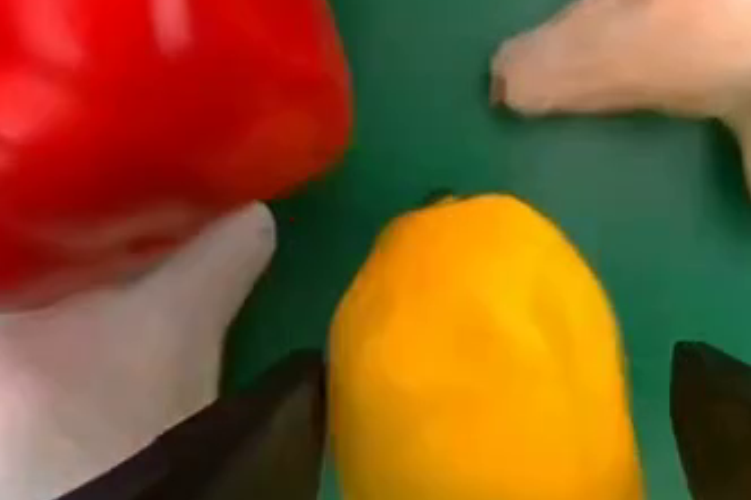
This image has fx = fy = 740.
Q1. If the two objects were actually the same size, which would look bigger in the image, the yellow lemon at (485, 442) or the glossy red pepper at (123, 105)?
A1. the glossy red pepper

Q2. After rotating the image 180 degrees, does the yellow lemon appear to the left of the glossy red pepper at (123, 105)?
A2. yes

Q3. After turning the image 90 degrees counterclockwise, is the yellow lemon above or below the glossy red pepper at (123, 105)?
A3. above

